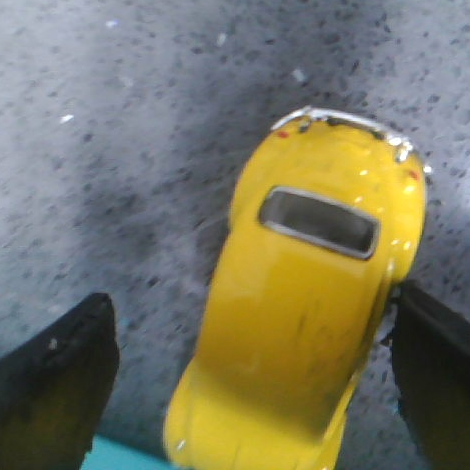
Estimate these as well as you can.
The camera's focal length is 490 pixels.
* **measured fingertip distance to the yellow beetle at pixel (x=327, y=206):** 4.1 centimeters
